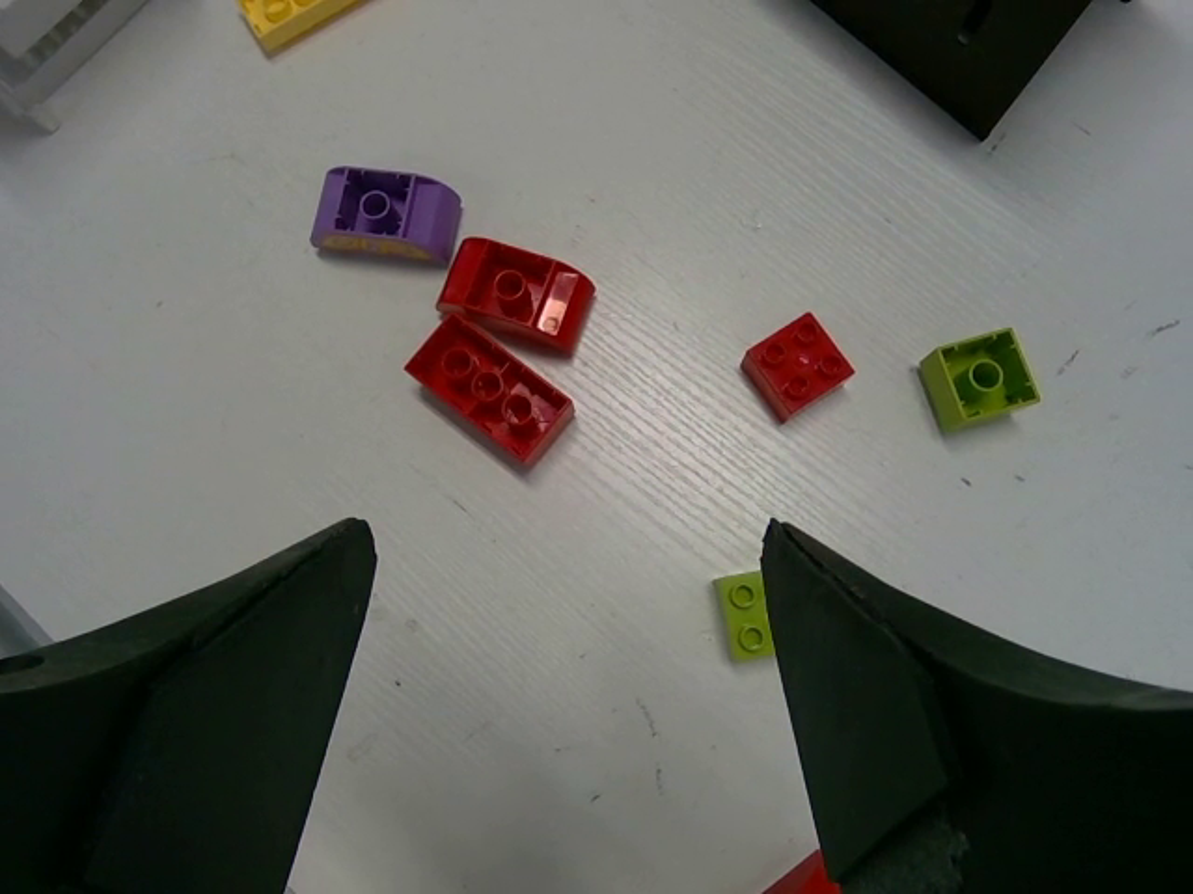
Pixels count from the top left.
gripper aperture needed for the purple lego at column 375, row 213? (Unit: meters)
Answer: 0.036 m
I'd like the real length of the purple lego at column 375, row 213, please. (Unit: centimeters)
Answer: 6.1 cm
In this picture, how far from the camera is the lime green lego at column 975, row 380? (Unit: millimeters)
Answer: 297 mm
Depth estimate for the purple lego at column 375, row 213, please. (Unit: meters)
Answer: 0.324 m
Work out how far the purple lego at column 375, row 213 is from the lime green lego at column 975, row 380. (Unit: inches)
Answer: 10.5 in
